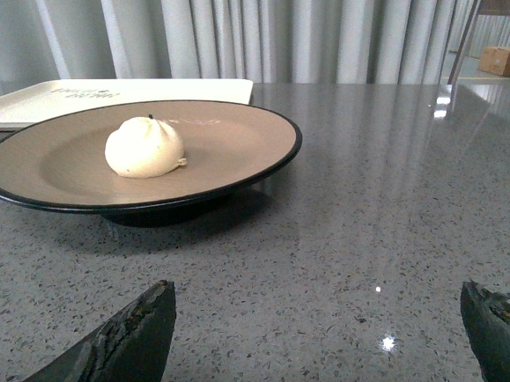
Measured across, the bun comes to 55 mm.
Judging by eye, the tray is 591 mm from the camera.
Checking the bun against the plate, the farther from the camera turns out to be the plate.
Between the tray seen at (107, 93) and the bun seen at (145, 147), the distance is 427 mm.
